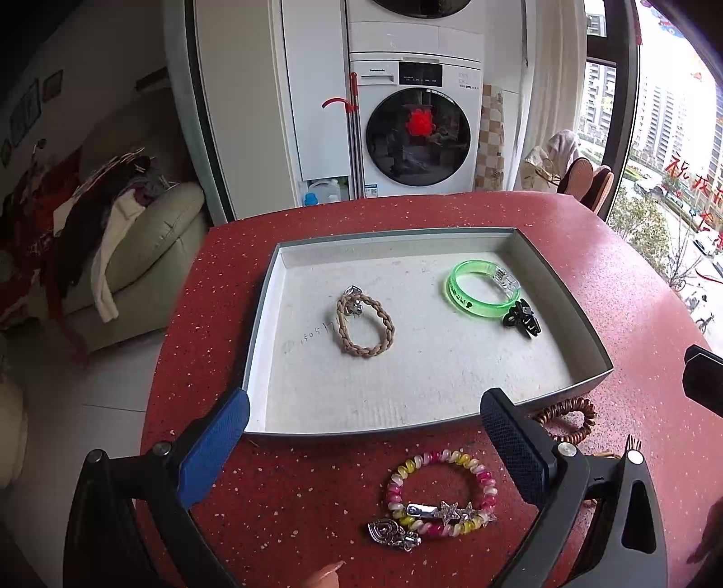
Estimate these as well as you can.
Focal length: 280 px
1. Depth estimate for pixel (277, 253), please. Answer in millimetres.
287
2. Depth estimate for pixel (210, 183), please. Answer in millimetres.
870
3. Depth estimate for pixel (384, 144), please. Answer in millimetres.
1092
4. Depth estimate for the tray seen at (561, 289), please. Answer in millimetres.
234
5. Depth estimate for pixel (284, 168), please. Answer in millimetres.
879
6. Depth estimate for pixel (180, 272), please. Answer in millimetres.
759
